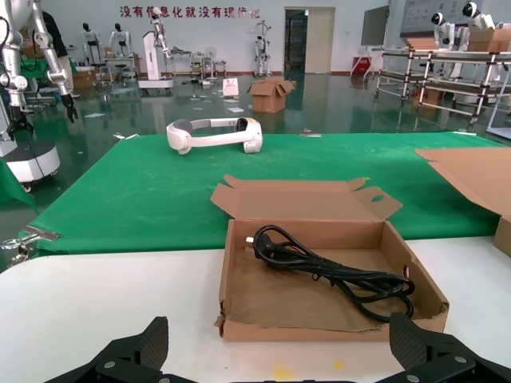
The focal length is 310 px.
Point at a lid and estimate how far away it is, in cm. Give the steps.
Position in the image: (300, 199)
Opposite edges: (212, 196), (396, 200)
Apparent size = √((396 − 212)² + (200 − 196)²) = 184 px
Actual size ≈ 33.0 cm
Distance from the camera = focal length × actual size / apparent size = 310 × 33.0 / 184 = 55.6 cm
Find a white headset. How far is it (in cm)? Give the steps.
Position in the image: (247, 133)
Opposite edges: (168, 137), (262, 135)
Apparent size = √((262 − 168)² + (137 − 135)²) = 94 px
Actual size ≈ 26.2 cm
Distance from the camera = focal length × actual size / apparent size = 310 × 26.2 / 94 = 86.4 cm
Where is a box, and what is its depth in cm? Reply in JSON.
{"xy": [272, 314], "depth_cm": 35.8}
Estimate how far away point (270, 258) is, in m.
0.41
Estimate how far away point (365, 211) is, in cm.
54.7
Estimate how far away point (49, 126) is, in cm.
366.9
